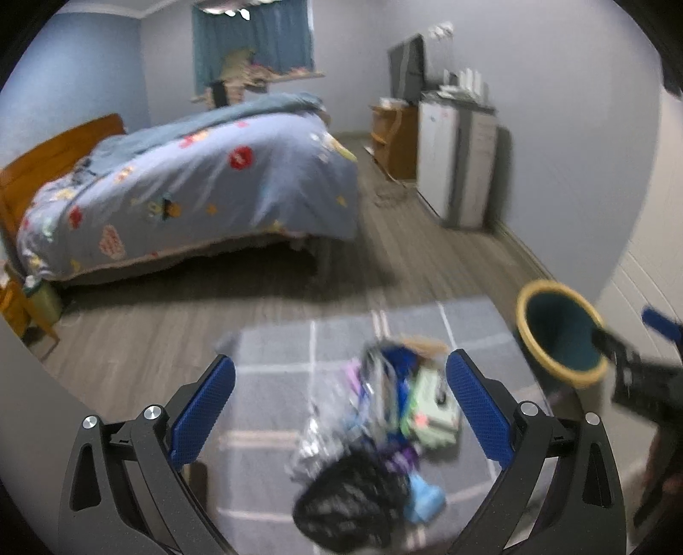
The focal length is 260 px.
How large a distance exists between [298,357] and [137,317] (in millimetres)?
840

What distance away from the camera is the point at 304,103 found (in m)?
0.849

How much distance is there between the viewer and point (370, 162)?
202.9 cm

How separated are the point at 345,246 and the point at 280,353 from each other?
700 millimetres

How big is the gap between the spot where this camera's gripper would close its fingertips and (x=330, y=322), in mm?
357

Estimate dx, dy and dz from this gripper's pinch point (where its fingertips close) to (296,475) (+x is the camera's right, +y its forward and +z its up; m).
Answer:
(-0.062, 0.148, -0.225)

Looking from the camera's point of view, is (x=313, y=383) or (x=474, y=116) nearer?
(x=313, y=383)

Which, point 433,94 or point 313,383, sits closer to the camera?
point 313,383

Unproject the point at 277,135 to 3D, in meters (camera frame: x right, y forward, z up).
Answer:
(-0.191, 0.673, 0.433)

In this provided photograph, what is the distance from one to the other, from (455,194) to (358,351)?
36.41 inches

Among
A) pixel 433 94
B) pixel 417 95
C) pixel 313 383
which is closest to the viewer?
pixel 313 383

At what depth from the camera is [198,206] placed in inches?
28.49

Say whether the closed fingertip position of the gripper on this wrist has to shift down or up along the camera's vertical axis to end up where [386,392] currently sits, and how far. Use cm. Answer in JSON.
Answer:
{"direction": "down", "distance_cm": 9.8}

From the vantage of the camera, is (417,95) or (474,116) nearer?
(474,116)

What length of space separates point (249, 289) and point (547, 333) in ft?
3.139

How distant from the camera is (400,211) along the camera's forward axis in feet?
4.268

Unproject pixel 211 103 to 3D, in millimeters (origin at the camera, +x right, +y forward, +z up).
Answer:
(-1586, 2348, 2176)

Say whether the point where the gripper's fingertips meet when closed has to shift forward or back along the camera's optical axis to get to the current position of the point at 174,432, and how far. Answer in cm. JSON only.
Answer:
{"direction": "back", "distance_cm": 6.8}

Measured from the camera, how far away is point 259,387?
0.384 m

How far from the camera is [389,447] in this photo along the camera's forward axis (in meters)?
0.271

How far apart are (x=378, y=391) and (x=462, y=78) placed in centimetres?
142.3

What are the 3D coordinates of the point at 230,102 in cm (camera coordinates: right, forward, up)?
(-133.7, 239.0, 215.4)

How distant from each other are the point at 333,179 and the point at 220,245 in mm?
453

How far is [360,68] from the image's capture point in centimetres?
233.5

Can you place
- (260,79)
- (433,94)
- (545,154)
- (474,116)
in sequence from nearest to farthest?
1. (545,154)
2. (474,116)
3. (433,94)
4. (260,79)

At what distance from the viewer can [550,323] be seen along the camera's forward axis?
50.0 centimetres

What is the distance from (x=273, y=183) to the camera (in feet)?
2.296
